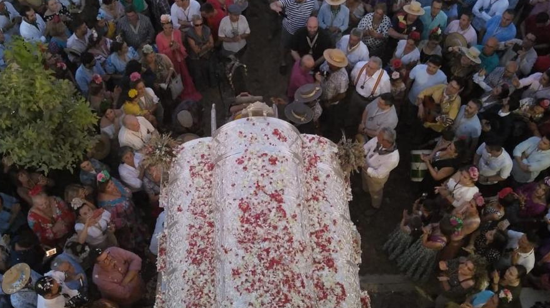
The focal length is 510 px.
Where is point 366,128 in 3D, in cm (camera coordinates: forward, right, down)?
(930, 166, -46)

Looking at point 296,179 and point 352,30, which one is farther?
point 352,30

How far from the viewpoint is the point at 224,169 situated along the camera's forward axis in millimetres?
6560

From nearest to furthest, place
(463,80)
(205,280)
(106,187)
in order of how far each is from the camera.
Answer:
(205,280) < (106,187) < (463,80)

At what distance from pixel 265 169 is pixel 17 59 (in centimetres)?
473

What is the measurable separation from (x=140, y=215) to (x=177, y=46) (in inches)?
129

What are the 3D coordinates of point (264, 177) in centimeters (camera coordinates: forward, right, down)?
(640, -13, 30)

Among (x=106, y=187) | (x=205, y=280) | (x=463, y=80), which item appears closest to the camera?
(x=205, y=280)

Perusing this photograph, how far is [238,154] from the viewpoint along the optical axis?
6.57 m

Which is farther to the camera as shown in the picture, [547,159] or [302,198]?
[547,159]

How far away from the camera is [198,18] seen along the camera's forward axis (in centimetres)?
974

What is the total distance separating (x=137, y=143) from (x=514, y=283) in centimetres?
615

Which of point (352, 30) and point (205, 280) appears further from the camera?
point (352, 30)

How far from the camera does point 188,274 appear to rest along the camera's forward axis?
6282 mm

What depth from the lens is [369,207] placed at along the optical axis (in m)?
9.97

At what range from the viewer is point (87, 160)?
8.41 meters

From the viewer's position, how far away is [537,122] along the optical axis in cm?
920

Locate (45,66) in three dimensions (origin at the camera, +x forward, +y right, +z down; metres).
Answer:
(9.32, -4.21, -1.60)

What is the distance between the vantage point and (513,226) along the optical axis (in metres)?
8.38

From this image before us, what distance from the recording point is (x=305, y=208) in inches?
256

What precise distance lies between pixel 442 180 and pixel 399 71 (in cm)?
217

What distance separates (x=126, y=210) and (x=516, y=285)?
5.98 metres

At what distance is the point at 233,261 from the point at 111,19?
21.3 ft
